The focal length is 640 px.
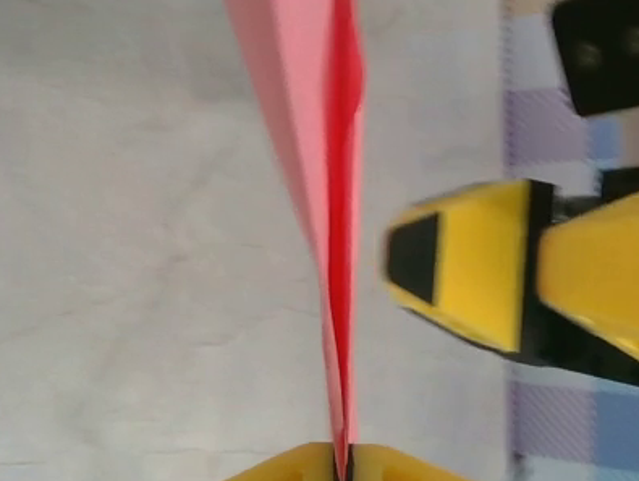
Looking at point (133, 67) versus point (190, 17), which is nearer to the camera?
point (133, 67)

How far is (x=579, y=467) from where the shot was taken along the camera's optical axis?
699 millimetres

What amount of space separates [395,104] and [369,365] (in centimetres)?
19.6

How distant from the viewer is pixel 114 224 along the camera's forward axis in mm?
274

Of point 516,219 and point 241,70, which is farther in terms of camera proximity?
point 241,70

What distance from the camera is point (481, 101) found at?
640 millimetres

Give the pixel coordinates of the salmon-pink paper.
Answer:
(296, 42)

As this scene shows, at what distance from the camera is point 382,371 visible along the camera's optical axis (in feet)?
1.540

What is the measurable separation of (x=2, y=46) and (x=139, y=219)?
0.088 metres

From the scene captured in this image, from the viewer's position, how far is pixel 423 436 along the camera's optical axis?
0.525 metres

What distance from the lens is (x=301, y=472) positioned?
0.265ft

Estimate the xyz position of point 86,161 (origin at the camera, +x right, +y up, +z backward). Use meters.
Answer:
(-0.095, 0.032, -0.262)

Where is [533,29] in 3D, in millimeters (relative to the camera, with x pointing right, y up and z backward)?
(238, 234, -698)

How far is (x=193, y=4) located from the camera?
12.26 inches

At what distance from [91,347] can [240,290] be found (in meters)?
0.093

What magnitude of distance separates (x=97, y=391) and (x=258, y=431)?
0.366 ft

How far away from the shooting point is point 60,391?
253 mm
